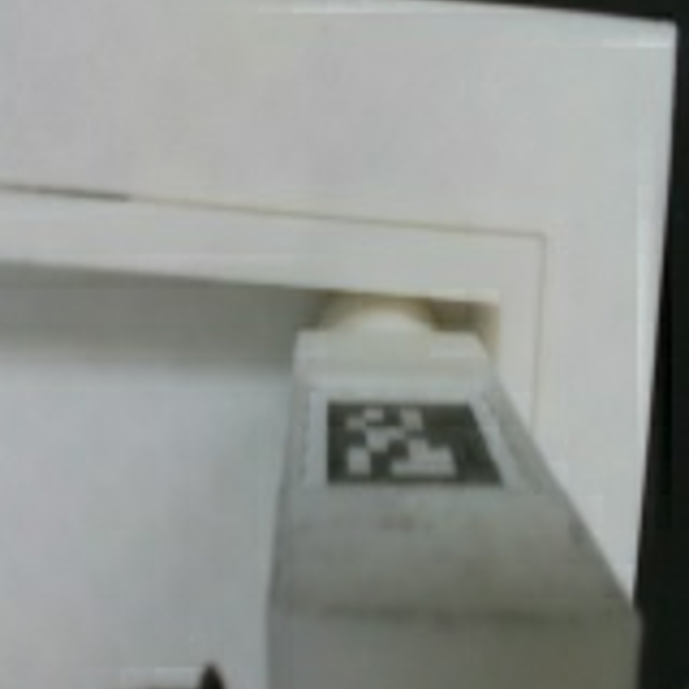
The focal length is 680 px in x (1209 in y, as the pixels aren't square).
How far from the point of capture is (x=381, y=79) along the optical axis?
0.366 feet

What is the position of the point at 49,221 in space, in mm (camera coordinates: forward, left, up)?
(113, 48, 11)

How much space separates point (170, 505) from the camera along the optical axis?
0.479 feet

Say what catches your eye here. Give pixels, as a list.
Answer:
- leg (419, 600)

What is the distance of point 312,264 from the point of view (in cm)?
11.5

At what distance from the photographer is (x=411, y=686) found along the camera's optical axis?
0.206ft

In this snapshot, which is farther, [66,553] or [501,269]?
[66,553]

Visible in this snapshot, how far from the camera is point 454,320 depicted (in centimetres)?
12.1

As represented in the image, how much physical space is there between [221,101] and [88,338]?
4.9 cm

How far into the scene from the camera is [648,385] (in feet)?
0.389

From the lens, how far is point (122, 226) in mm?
114

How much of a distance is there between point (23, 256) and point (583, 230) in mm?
93

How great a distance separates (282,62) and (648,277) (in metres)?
0.065

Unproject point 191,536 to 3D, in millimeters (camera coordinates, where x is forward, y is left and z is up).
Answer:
(147, 33, -23)

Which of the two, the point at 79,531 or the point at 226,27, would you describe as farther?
the point at 79,531

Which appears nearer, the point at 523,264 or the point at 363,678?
the point at 363,678

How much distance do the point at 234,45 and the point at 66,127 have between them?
28mm

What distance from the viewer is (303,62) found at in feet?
0.364
